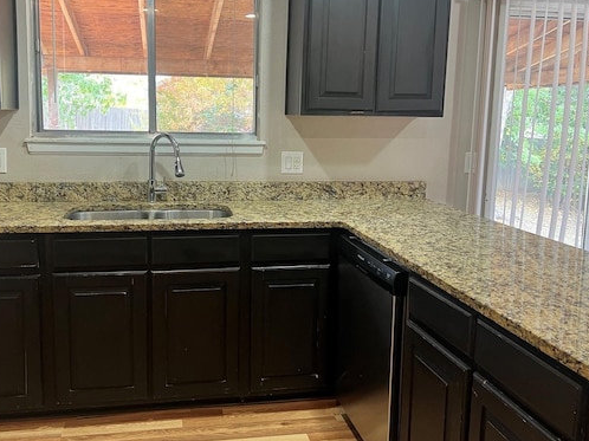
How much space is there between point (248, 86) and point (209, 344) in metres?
1.37

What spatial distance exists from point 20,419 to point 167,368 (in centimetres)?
69

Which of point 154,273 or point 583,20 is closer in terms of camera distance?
point 154,273

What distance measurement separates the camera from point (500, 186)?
3.13 meters

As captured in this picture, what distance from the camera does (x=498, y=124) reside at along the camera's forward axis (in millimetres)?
3072

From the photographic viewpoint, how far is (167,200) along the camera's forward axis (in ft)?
9.35

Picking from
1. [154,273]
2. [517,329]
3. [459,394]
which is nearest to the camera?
[517,329]

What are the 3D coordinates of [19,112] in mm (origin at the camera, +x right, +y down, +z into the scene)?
(-1382, -540, 2675)

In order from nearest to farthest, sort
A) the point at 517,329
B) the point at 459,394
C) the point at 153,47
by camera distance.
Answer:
the point at 517,329 < the point at 459,394 < the point at 153,47

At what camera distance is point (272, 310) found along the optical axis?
8.26ft

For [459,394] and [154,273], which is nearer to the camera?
[459,394]

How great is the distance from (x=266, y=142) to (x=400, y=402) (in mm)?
1542

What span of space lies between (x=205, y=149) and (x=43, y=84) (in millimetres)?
889

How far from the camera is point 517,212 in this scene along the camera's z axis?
313 cm

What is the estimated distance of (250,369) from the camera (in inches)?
100

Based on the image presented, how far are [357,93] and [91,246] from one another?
4.72 feet

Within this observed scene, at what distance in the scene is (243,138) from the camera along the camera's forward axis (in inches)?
116

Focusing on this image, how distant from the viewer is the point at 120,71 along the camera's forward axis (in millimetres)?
2798

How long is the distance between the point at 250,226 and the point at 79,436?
1.15 m

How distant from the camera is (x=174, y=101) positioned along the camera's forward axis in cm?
288

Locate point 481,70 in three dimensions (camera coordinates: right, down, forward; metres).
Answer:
(1.03, -0.83, 3.05)

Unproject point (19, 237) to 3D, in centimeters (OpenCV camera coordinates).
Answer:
(-113, 7, 221)
